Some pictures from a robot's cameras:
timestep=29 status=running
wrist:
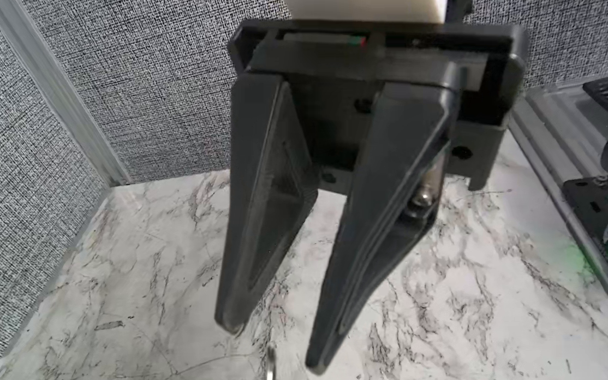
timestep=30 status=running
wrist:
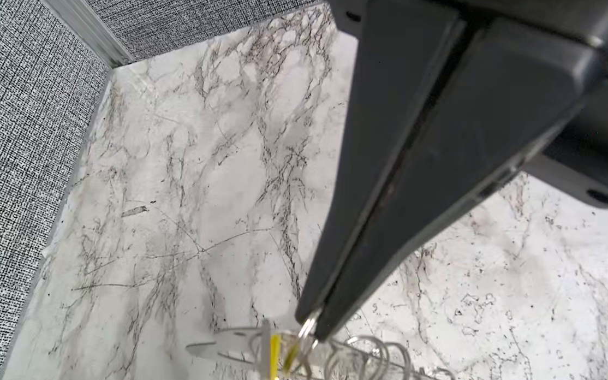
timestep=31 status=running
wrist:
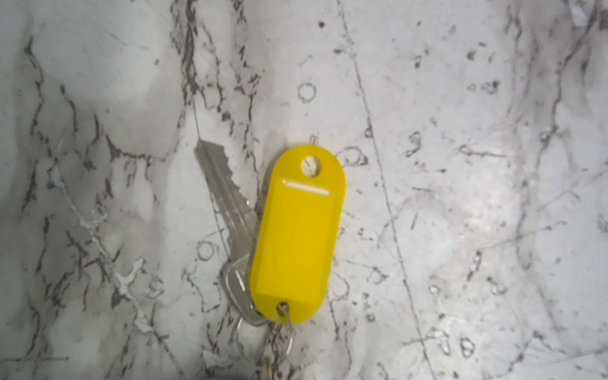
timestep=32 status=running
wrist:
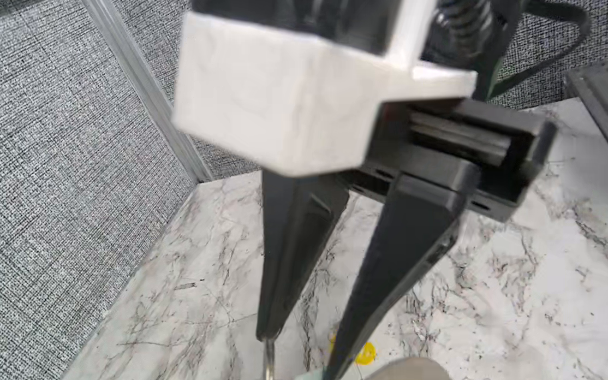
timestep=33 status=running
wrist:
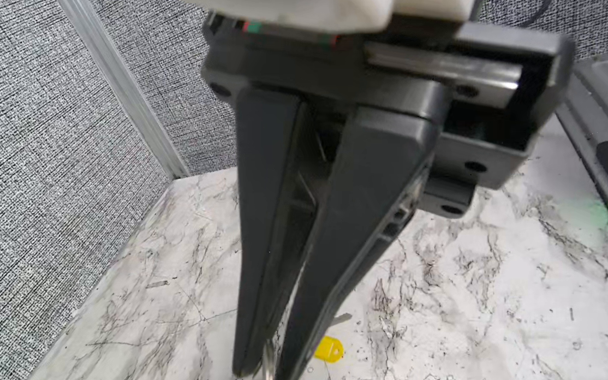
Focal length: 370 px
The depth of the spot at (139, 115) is 78.9 cm.
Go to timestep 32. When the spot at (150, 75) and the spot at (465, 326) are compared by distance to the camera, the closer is the spot at (465, 326).
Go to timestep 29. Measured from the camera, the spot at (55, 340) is 46.0 cm away.
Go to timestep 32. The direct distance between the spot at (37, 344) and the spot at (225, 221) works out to 34.6 cm.
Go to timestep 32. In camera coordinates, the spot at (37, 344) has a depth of 51.7 cm.
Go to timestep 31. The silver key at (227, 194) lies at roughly 10.8 cm from the camera.
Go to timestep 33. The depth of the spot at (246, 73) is 10.5 cm.
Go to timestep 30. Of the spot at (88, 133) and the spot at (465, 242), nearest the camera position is the spot at (465, 242).
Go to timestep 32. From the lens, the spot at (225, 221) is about 66.2 cm away.
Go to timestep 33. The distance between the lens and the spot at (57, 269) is 58.6 cm.
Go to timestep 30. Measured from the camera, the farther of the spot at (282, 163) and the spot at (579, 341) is the spot at (282, 163).
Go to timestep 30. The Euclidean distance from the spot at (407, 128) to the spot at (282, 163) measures 35.6 cm.
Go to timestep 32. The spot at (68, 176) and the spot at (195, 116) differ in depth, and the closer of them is the spot at (195, 116).
